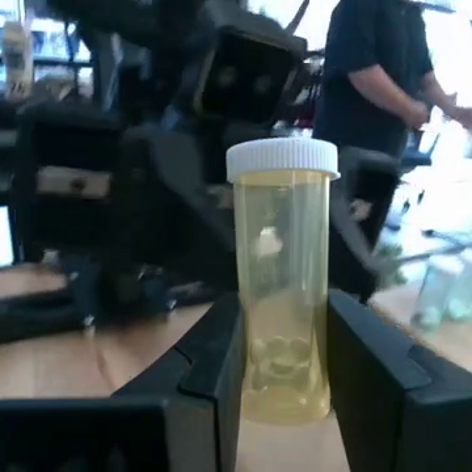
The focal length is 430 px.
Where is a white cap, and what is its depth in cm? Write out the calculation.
Location: (278, 152)
Endpoints: (227, 160), (337, 157)
Span in the image = √((337 − 227)² + (160 − 157)²) = 110 px
True span ≈ 2.6 cm
Distance = focal length × true span ÷ span in the image = 430 × 2.6 ÷ 110 = 10.2 cm
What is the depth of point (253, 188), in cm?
9.9
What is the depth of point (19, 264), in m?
0.64
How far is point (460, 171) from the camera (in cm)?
439.8
